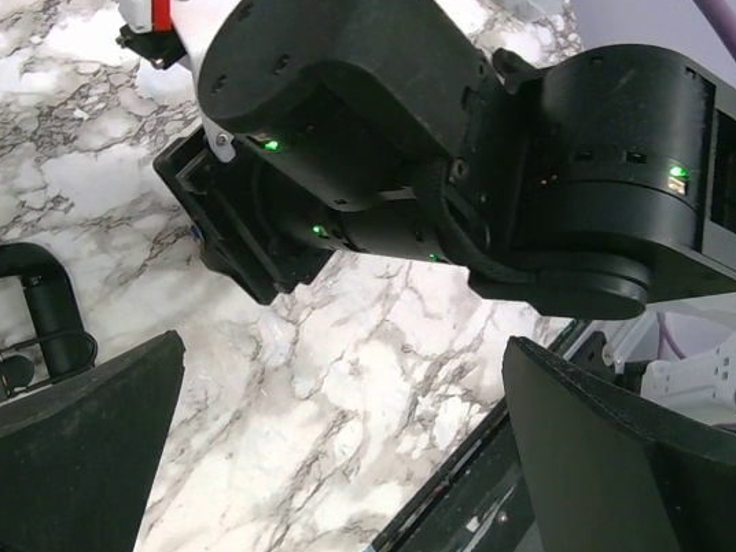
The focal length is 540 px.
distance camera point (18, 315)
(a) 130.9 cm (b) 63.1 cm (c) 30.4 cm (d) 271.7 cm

c

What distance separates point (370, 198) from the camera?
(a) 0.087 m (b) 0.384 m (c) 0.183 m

c

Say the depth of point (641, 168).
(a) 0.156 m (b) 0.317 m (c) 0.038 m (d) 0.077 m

a

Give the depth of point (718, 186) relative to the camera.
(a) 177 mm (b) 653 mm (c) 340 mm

a

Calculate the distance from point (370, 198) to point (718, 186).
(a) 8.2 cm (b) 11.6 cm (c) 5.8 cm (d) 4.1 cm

b

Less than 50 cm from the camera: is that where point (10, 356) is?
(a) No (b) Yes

b

